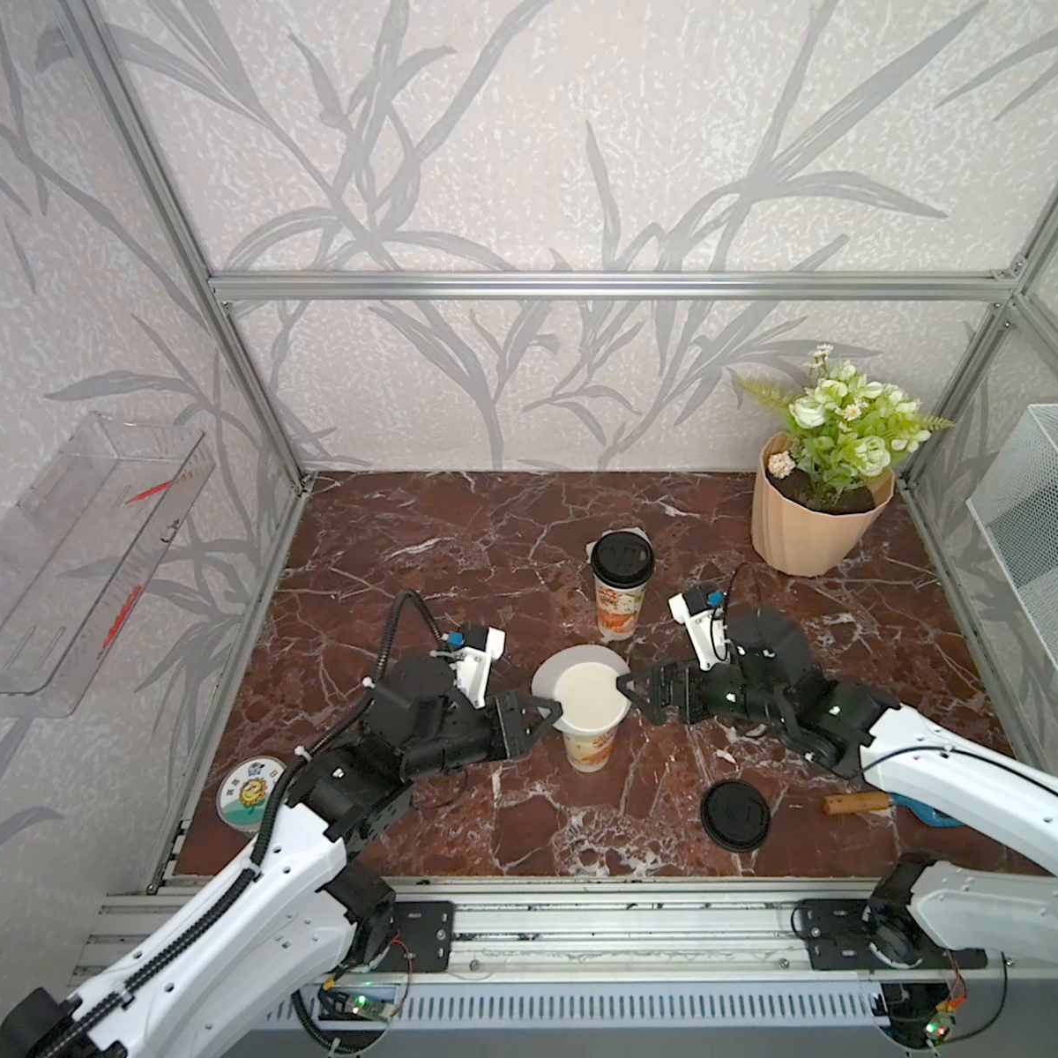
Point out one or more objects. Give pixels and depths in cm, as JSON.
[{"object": "left black cup lid", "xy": [619, 559], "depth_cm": 88.1}, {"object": "near printed paper cup", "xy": [620, 607], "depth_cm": 91.9}, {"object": "green white artificial flowers", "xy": [845, 428], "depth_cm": 85.5}, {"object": "pink ribbed flower pot", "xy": [798, 528], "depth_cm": 97.2}]
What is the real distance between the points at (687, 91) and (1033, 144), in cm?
45.6
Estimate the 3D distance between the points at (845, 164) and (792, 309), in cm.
21.6
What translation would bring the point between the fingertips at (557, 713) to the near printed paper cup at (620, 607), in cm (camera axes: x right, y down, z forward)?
8.4, -10.0, 17.5
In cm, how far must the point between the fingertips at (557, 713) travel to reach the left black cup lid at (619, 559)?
23.3
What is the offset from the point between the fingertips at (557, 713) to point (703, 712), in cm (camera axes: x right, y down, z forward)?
16.1, -1.0, -3.1
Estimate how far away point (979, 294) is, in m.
0.960
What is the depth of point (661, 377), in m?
1.115
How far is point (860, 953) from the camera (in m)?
0.738
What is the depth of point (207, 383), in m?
0.998
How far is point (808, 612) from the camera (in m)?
1.043
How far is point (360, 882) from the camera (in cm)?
67.2
